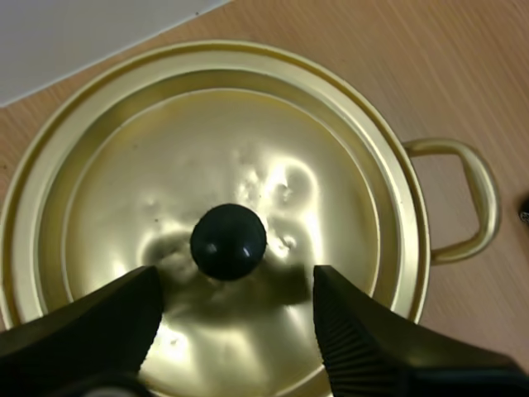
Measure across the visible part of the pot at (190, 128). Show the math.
Actual size ≈ 17.4 cm
Edge pixels: (36, 139), (421, 309)
Size in the image = √((421 − 36)² + (309 − 139)²) = 421 px
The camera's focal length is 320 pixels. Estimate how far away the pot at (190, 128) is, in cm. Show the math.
Distance from the camera = focal length × actual size ÷ size in the image = 320 × 17.4 ÷ 421 = 13.2 cm
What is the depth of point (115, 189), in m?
0.134
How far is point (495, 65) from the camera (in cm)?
23.5
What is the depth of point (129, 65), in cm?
13.4
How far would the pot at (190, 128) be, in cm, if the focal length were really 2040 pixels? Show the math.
Distance from the camera = focal length × actual size ÷ size in the image = 2040 × 17.4 ÷ 421 = 84.3 cm
